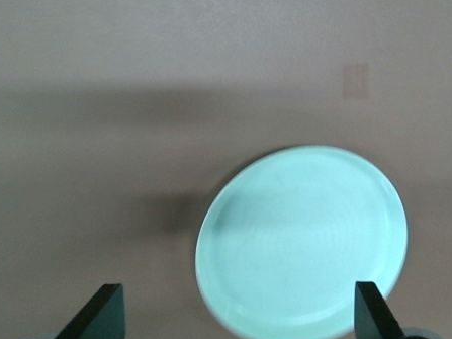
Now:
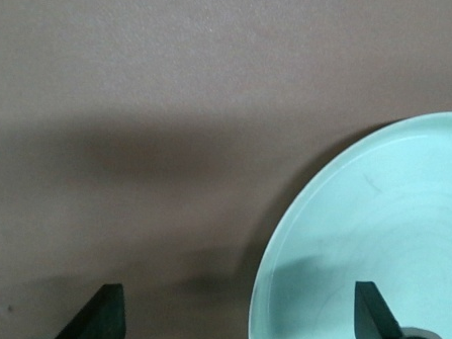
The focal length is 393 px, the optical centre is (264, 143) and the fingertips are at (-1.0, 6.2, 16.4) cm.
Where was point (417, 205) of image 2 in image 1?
[305, 194]
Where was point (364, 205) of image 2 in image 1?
[273, 189]
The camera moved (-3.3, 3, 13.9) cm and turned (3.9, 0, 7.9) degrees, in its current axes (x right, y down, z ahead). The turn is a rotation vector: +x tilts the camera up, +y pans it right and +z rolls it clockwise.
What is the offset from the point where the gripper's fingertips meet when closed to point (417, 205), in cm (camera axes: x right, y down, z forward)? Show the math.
In image 1: (305, 194)
Lens distortion: small
Corrected for the turn = (305, 194) rotated by (-3.9, 0, -7.9) degrees = (314, 215)
Disparity in x = 314 - 417 = -103 px
Pixels from centre = 314 - 264 = 50 px
Depth = (focal length · move right - pixels from centre · move ahead) / disparity = (393 · (-3.3) - 50 · 13.9) / (-103) = (-1296.9 - 695) / (-103) = -1991.9 / (-103) = 19.3 cm
Right of the camera = (x - centre x) · depth / focal length = (417 - 264) · 19.3 / 393 = 7.5 cm
Down from the camera = (y - centre y) · depth / focal length = (205 - 143) · 19.3 / 393 = 3.0 cm
From the fingertips = (right, down, depth) - fingertips = (7.5, 3.0, 19.3) - (-1.0, 6.2, 16.4) = (8.5, -3.2, 2.9) cm
Between the fingers? no
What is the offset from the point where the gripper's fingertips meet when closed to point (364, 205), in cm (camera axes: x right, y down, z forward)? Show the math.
In image 1: (273, 189)
Lens distortion: small
Corrected for the turn = (273, 189) rotated by (-3.9, 0, -7.9) degrees = (281, 215)
Disparity in x = 281 - 364 = -83 px
Pixels from centre = 281 - 264 = 17 px
Depth = (focal length · move right - pixels from centre · move ahead) / disparity = (393 · (-3.3) - 17 · 13.9) / (-83) = (-1296.9 - 236.3) / (-83) = -1533.2 / (-83) = 18.5 cm
Right of the camera = (x - centre x) · depth / focal length = (364 - 264) · 18.5 / 393 = 4.7 cm
Down from the camera = (y - centre y) · depth / focal length = (205 - 143) · 18.5 / 393 = 2.9 cm
From the fingertips = (right, down, depth) - fingertips = (4.7, 2.9, 18.5) - (-1.0, 6.2, 16.4) = (5.7, -3.3, 2.1) cm
Between the fingers? no
